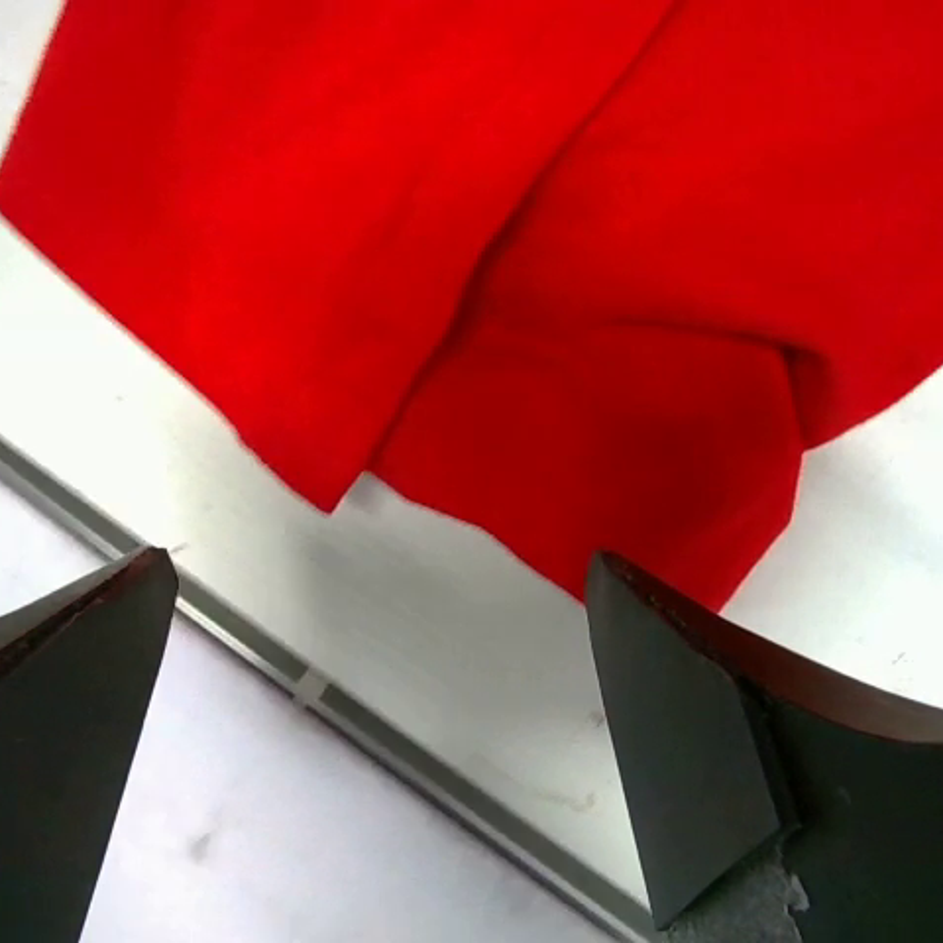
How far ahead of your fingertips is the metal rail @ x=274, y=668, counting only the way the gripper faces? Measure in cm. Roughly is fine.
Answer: 2 cm
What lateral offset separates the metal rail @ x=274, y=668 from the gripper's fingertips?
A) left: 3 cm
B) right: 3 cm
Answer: A) left: 3 cm
